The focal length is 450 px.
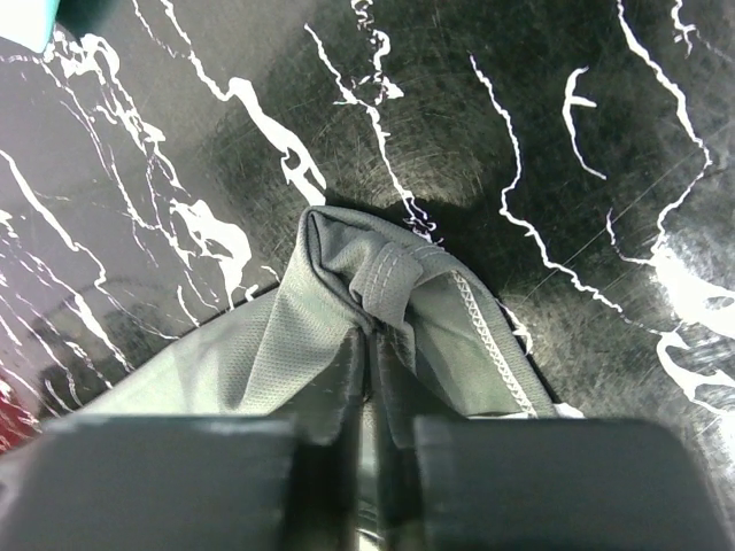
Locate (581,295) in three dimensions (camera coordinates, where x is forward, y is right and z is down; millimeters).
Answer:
(131, 62, 4)

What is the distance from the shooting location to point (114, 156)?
0.600ft

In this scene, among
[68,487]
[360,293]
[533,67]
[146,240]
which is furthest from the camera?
[146,240]

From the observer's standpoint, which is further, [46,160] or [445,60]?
[46,160]

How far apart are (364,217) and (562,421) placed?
0.381 feet

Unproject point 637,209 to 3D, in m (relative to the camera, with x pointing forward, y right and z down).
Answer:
(0.115, 0.069, -0.018)

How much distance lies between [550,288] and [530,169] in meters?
0.037

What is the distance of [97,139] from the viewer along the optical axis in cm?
18.3

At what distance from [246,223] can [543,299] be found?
109 millimetres

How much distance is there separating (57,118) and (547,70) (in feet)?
0.628

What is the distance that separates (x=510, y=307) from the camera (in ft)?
0.467

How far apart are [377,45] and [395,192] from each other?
41 mm

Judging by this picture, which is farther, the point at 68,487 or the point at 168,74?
the point at 168,74

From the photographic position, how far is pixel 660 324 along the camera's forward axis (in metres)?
0.126

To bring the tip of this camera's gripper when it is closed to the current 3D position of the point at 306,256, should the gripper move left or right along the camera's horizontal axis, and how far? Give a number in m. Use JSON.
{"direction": "left", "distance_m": 0.020}

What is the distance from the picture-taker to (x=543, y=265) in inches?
5.19

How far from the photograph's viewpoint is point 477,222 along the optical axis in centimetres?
13.4

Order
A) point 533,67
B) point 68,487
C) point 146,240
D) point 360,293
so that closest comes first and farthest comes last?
point 68,487 → point 533,67 → point 360,293 → point 146,240

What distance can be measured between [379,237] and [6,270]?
0.251 m

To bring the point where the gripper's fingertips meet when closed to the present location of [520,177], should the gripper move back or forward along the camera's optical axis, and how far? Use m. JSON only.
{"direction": "back", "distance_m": 0.026}

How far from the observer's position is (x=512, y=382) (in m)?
0.149

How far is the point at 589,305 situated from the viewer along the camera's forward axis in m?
0.132

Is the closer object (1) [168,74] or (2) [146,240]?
(1) [168,74]

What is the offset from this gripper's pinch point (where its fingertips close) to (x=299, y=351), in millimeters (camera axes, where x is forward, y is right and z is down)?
(6, -23, 5)

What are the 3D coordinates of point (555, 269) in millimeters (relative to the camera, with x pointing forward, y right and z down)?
(131, 53, -3)

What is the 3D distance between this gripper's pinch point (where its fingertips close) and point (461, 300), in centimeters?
3.3

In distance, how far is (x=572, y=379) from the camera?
14.6 centimetres
